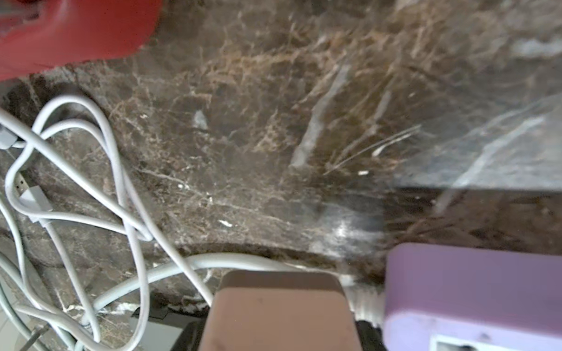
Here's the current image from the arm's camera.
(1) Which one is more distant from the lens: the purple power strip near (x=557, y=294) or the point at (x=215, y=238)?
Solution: point at (x=215, y=238)
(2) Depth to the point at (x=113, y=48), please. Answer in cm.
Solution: 9.9
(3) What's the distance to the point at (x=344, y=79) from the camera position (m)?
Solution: 0.103
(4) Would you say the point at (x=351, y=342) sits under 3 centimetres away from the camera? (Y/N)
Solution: N
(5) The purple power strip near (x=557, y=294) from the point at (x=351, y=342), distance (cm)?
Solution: 6.2
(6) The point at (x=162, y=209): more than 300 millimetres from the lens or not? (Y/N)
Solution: N
